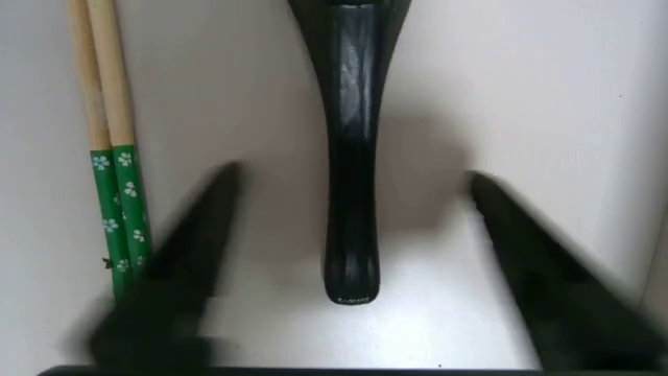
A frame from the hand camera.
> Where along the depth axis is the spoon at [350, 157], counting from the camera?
I'd say 119 mm.
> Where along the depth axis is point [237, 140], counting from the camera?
I'd say 131 mm.
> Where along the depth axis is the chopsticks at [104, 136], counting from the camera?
I'd say 124 mm.
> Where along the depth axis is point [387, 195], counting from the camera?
I'd say 141 mm.
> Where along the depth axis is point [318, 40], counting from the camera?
I'd say 110 mm.
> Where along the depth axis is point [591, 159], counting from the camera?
I'd say 143 mm.
